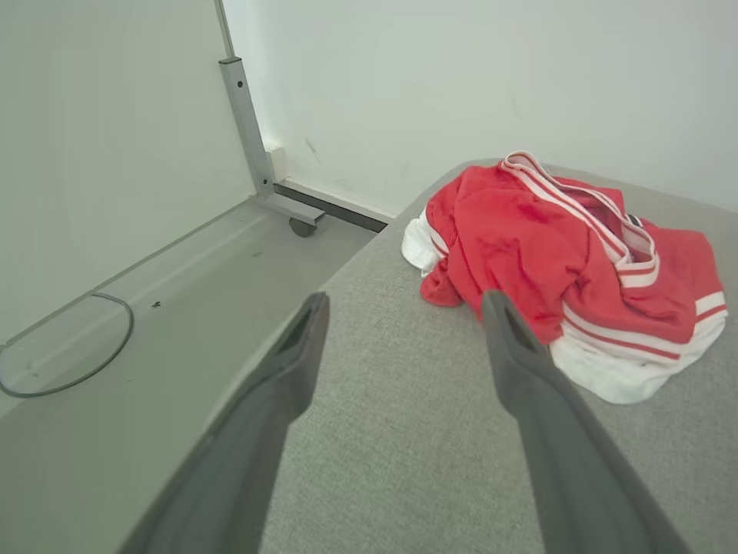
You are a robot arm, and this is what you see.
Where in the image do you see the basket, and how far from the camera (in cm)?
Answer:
basket not found
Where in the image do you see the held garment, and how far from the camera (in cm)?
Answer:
held garment not found
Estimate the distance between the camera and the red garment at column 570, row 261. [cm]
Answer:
23.8 centimetres
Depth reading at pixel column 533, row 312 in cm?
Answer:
24.0 centimetres
